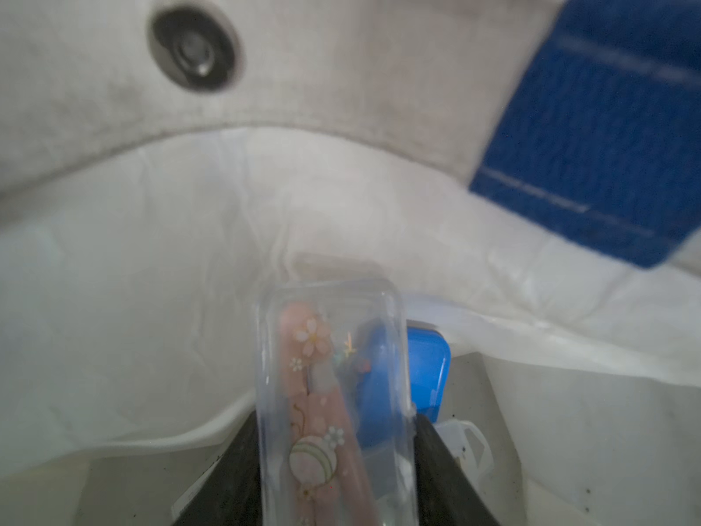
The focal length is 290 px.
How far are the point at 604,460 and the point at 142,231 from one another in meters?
0.174

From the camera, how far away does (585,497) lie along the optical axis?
0.131 metres

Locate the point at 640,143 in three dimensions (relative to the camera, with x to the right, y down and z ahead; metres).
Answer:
(0.044, -0.017, 0.047)

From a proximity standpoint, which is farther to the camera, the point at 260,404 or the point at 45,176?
the point at 260,404

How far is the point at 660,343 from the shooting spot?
67mm

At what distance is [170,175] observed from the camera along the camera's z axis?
54mm

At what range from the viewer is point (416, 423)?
0.276 feet

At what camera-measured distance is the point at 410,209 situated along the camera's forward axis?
64mm

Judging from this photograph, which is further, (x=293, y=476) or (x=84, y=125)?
(x=293, y=476)

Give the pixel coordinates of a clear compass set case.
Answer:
(334, 364)

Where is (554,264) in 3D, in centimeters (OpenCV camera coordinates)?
(4.1, 0.0, 6.2)

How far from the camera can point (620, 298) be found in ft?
0.206

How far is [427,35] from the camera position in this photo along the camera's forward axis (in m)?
0.046

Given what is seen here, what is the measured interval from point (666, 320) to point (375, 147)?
66mm

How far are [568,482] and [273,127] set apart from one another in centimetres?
18.7

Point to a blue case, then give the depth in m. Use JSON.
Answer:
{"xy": [428, 364], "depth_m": 0.168}

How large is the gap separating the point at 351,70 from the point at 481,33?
20 mm

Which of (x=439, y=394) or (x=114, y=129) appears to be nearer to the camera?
(x=114, y=129)

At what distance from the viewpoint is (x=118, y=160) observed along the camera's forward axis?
50 mm
